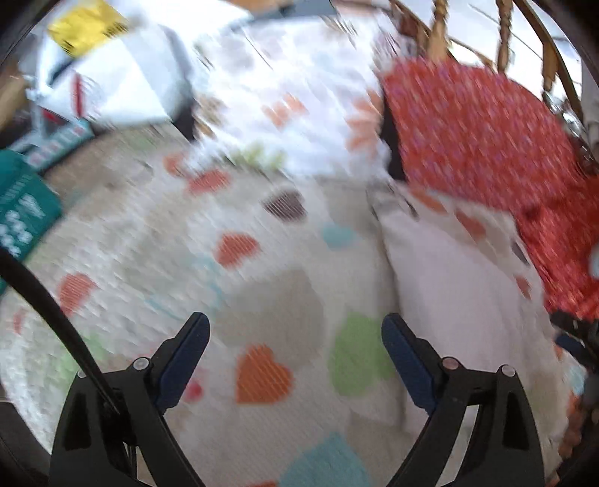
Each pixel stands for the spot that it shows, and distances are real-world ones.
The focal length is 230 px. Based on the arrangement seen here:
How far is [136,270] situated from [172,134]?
0.50m

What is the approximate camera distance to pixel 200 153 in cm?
41.0

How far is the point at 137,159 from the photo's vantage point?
44.5 cm

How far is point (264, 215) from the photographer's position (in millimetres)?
348

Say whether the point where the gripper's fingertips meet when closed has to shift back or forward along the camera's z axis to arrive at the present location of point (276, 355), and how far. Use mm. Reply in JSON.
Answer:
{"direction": "forward", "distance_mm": 68}

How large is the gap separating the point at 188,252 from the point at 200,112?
35.0 centimetres

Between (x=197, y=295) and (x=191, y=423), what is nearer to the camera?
(x=191, y=423)

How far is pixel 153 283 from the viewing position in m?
0.24

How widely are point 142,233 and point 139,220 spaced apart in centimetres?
3.7

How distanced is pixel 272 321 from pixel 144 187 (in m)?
0.36

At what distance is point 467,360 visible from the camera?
152 millimetres

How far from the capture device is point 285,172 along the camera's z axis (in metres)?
0.42

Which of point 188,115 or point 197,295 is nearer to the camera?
point 197,295

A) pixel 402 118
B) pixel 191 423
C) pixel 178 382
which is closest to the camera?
pixel 178 382

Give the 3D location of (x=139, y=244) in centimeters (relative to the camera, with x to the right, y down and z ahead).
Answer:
(-22.1, -0.8, 27.0)

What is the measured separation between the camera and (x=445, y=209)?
16.28 inches

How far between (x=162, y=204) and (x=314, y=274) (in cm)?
27.8

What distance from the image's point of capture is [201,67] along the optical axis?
39.3 cm

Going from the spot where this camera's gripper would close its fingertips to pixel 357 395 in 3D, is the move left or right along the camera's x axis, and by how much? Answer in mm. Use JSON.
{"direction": "right", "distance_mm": 55}

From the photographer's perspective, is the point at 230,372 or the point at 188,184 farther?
the point at 188,184

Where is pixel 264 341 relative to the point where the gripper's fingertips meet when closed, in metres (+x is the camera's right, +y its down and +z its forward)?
(-0.030, 0.052, 0.078)

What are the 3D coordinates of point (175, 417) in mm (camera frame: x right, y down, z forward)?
(-104, 142, 137)

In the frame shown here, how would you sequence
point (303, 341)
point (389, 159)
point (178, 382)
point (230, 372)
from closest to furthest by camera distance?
point (178, 382) < point (230, 372) < point (303, 341) < point (389, 159)

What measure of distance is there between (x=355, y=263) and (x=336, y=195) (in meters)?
0.16

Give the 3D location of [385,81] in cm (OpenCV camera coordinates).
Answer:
(19.1, -36.3, 36.7)

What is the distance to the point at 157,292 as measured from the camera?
0.23 meters

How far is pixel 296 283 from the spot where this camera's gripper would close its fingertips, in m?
0.13
